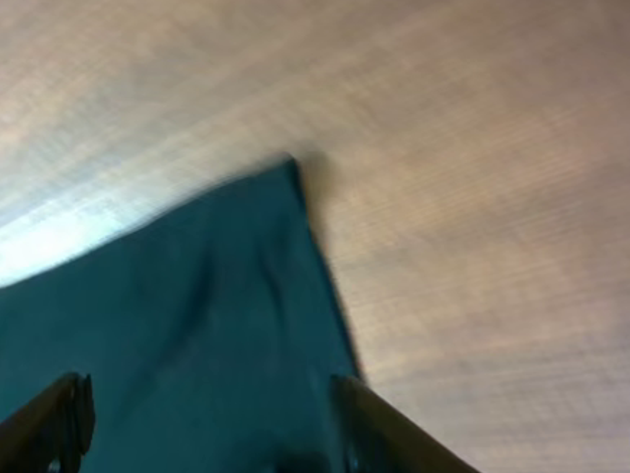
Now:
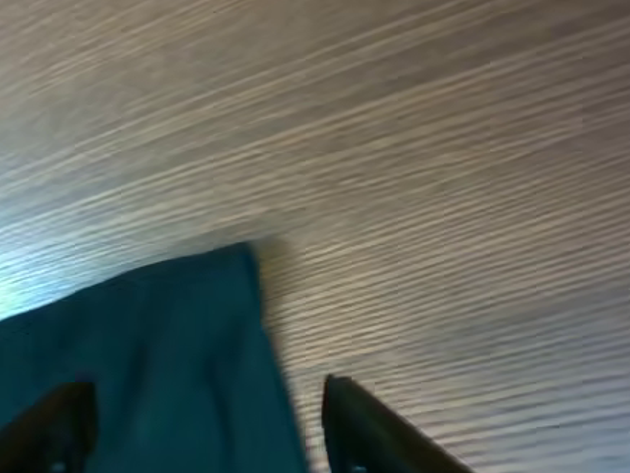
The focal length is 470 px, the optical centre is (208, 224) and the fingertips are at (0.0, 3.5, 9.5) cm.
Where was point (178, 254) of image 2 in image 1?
[238, 176]
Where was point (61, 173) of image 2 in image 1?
[147, 122]
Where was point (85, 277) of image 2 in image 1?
[170, 202]
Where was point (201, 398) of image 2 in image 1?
[259, 289]
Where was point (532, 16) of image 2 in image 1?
out of view
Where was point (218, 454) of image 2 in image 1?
[274, 332]
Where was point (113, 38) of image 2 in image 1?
[180, 6]
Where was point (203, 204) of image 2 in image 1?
[257, 132]
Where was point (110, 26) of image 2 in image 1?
out of view
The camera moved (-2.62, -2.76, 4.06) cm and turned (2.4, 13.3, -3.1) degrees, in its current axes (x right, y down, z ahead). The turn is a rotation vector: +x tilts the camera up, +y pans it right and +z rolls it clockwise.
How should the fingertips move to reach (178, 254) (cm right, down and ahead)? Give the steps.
In image 1: (238, 176)
Lens distortion: small
With the camera's turn undone = (238, 176) rotated by (-2.4, -13.3, 3.1) degrees = (130, 194)
Shift in y = 194 - 254 = -60 px
Pixels from centre = 194 - 224 = -30 px
Depth = (focal length · move down - pixels from centre · move ahead) / shift = (470 · (-2.76) - (-30) · 4.06) / (-60) = (-1297.2 - (-121.8)) / (-60) = -1175.4 / (-60) = 19.6 cm
Right of the camera = (x - centre x) · depth / focal length = (178 - 208) · 19.6 / 470 = -1.3 cm
Down from the camera = (y - centre y) · depth / focal length = (254 - 224) · 19.6 / 470 = 1.3 cm
From the fingertips = (right, down, depth) - fingertips = (-1.3, 1.3, 19.6) - (0.0, 3.5, 9.5) = (-1.3, -2.2, 10.1) cm
Would closing now pinch that exact spot? no
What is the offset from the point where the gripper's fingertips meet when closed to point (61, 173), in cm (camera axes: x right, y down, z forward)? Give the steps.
In image 1: (147, 122)
Lens distortion: small
With the camera's turn undone = (147, 122) rotated by (-2.4, -13.3, 3.1) degrees = (37, 131)
Shift in y = 131 - 173 = -42 px
Pixels from centre = 131 - 224 = -93 px
Depth = (focal length · move down - pixels from centre · move ahead) / shift = (470 · (-2.76) - (-93) · 4.06) / (-42) = (-1297.2 - (-377.58)) / (-42) = -919.62 / (-42) = 21.9 cm
Right of the camera = (x - centre x) · depth / focal length = (61 - 208) · 21.9 / 470 = -6.8 cm
Down from the camera = (y - centre y) · depth / focal length = (173 - 224) · 21.9 / 470 = -2.4 cm
From the fingertips = (right, down, depth) - fingertips = (-6.8, -2.4, 21.9) - (0.0, 3.5, 9.5) = (-6.8, -5.9, 12.4) cm
Would closing now pinch that exact spot? no
